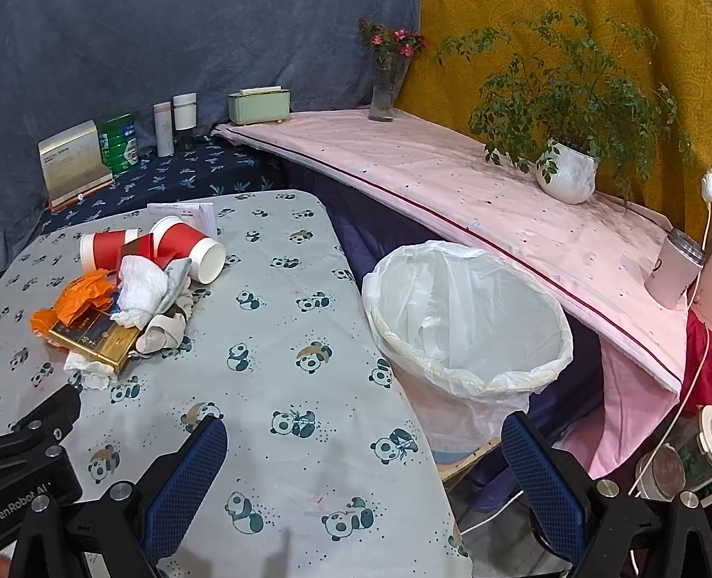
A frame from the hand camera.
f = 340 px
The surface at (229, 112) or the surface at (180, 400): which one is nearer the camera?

The surface at (180, 400)

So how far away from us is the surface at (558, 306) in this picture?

About 37 centimeters

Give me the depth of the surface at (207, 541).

About 17 centimeters

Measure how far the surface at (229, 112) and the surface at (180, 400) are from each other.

About 111 centimeters

